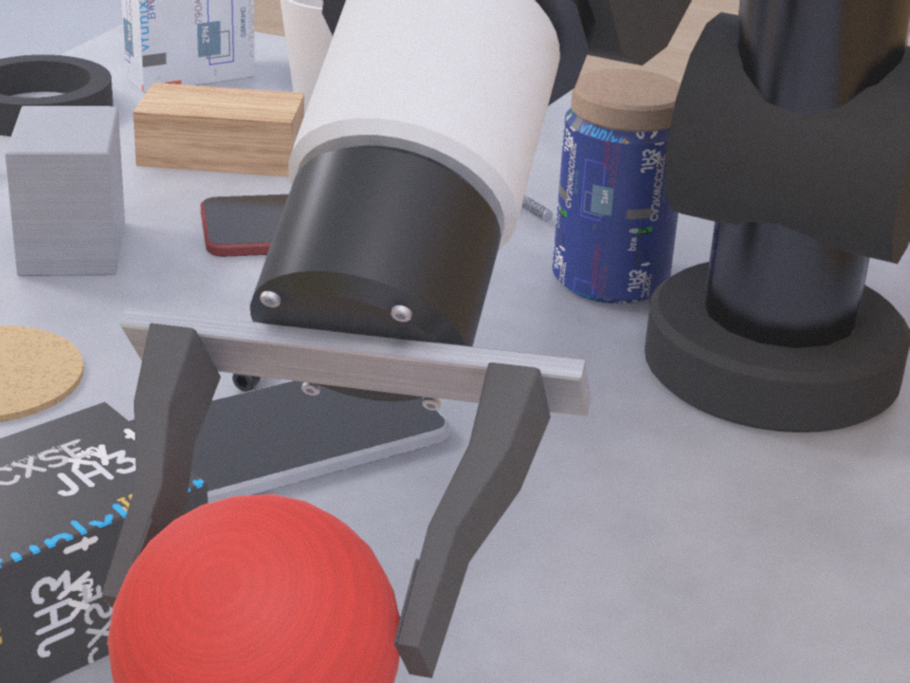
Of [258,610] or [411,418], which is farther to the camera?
[411,418]

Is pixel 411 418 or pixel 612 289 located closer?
pixel 411 418

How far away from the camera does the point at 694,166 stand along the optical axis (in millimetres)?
762

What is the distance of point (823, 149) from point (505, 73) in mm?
348

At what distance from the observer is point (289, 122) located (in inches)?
40.40

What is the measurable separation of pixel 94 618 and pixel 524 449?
28.7cm

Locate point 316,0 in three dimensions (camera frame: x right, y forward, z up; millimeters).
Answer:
(-100, 1134, 245)

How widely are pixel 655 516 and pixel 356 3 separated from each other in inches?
13.96

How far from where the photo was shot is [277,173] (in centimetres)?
104.4

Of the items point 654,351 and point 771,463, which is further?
point 654,351

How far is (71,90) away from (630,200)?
488mm

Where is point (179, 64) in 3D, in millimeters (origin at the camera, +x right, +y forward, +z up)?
(-205, 1174, 206)

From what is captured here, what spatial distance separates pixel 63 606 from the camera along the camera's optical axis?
59.5 centimetres

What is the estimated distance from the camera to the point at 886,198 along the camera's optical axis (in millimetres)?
725

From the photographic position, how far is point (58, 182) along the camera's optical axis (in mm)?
876

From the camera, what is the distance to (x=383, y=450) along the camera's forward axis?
29.48 inches

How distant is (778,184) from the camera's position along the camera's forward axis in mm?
747
